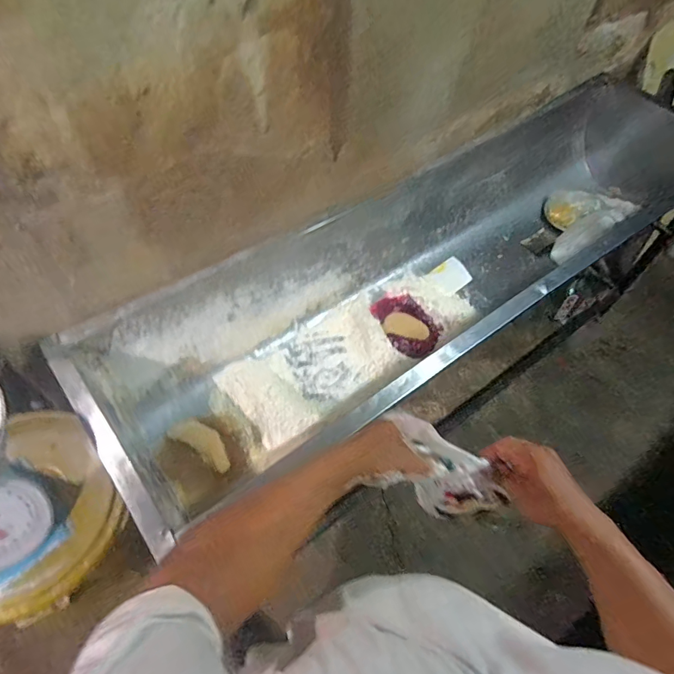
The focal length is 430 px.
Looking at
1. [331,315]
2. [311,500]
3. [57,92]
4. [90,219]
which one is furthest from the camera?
[331,315]

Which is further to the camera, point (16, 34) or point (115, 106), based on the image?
point (115, 106)

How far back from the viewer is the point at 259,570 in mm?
370

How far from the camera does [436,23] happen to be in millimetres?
1132

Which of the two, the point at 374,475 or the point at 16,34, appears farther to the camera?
the point at 16,34

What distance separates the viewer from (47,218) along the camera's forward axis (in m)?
0.783

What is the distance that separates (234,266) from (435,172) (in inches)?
27.56

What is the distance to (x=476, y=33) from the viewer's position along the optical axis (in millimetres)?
1189

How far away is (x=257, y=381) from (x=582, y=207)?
1.224 metres

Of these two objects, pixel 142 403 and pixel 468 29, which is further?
pixel 468 29

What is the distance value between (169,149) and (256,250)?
0.279m

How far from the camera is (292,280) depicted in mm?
1158

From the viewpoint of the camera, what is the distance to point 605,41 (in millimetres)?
1395

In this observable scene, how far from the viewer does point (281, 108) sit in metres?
0.929

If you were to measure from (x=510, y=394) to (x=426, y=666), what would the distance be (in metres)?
0.987

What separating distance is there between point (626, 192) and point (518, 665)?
1.831 meters

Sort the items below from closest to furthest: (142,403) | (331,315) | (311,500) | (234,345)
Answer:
(311,500), (142,403), (234,345), (331,315)

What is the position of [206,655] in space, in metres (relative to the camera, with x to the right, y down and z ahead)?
(-0.095, 0.232, 0.288)

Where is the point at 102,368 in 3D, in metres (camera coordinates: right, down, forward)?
(-0.506, 0.076, 0.944)

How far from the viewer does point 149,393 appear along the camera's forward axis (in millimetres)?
1048

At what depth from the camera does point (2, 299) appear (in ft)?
2.638

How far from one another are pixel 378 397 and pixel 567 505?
0.414m

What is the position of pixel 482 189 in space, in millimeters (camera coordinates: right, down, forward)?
(484, -473, 1489)
